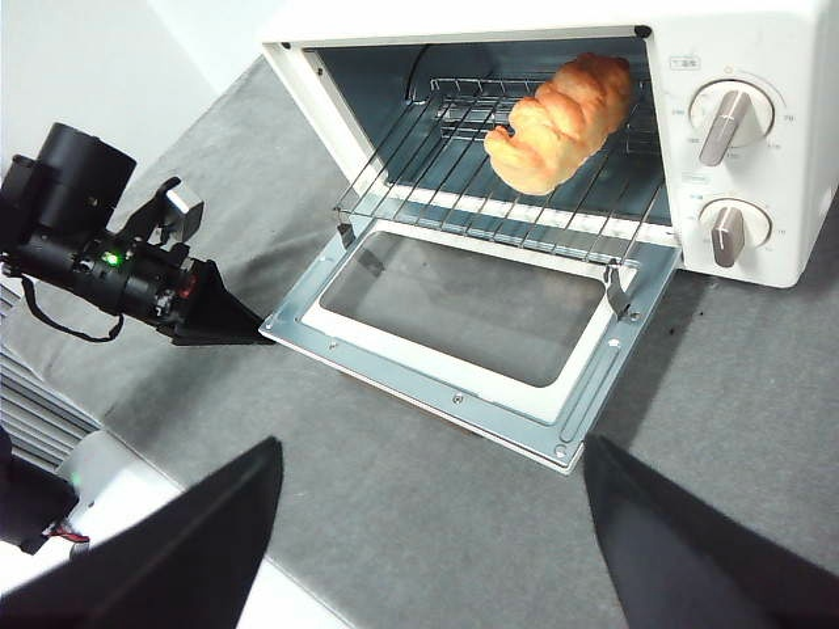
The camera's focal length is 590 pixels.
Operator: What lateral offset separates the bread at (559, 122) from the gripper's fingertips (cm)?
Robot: Right by 8.1 cm.
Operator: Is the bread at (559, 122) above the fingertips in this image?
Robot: Yes.
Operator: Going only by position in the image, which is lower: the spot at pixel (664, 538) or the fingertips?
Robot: The spot at pixel (664, 538).
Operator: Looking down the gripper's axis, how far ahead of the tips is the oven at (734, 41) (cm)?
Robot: 16.4 cm.
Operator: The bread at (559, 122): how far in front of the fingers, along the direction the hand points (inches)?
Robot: 11.4 in.
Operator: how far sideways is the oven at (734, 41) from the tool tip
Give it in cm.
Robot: Right by 12.5 cm.
